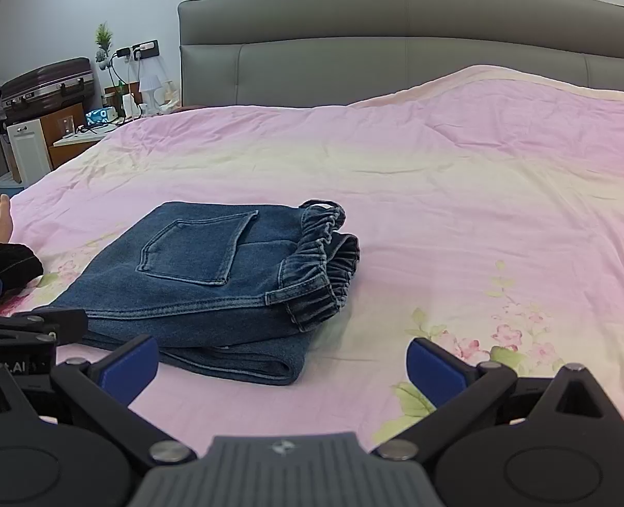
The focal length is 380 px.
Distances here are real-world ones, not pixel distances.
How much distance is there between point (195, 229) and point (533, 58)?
1.182 m

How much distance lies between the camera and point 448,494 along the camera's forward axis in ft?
0.153

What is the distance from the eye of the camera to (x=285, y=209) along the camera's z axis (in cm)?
46.6

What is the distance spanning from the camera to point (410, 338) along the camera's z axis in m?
0.384

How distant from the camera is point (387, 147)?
2.679 feet

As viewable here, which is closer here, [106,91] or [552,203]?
[552,203]

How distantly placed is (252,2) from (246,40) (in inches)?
6.38

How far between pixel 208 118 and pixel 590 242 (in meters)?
0.980

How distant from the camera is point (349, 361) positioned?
36.6cm

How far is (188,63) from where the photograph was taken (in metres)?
1.422

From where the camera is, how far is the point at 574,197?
58.6 cm

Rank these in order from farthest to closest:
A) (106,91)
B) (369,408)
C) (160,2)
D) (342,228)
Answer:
(106,91) > (160,2) > (342,228) > (369,408)

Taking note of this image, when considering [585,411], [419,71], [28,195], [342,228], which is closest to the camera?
[585,411]

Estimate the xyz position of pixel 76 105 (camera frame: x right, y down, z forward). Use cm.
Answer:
(-122.5, -77.7, 165.3)

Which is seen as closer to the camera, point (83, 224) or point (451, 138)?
point (83, 224)

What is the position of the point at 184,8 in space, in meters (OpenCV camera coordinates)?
(-0.529, -1.051, 1.354)

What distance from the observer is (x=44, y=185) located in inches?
30.77

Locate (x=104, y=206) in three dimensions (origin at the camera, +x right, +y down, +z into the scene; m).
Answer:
(-0.414, -0.095, 0.696)

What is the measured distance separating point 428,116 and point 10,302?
1.007 metres

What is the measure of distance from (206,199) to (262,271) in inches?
14.07

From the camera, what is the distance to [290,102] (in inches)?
50.49

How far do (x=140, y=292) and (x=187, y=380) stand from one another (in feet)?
0.356

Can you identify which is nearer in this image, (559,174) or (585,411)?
(585,411)
